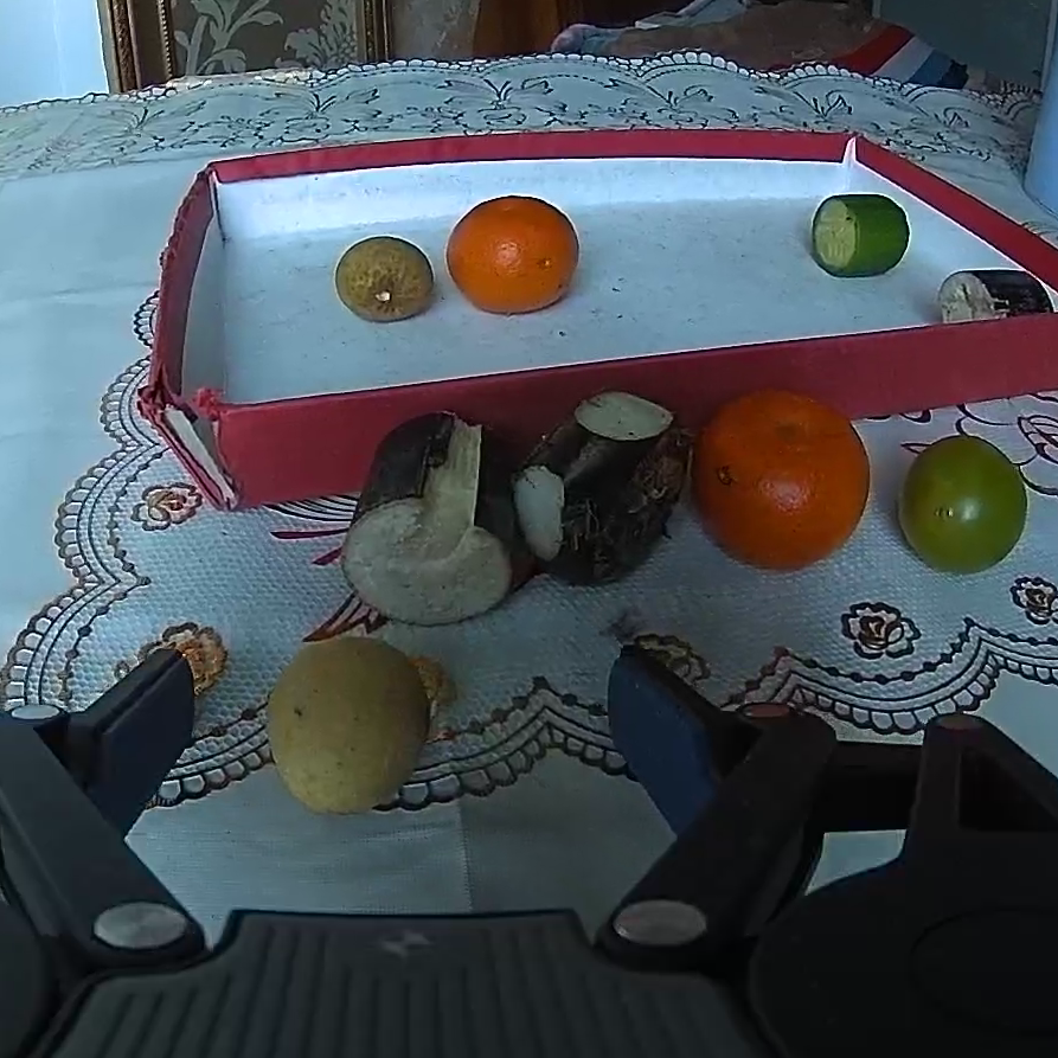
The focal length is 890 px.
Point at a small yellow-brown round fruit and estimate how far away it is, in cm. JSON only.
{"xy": [383, 275], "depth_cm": 27.7}
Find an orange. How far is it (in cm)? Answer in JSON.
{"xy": [783, 473], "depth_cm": 18.2}
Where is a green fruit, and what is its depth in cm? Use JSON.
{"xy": [961, 500], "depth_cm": 17.6}
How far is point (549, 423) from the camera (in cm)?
20.8
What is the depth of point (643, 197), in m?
0.380
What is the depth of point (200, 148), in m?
0.485
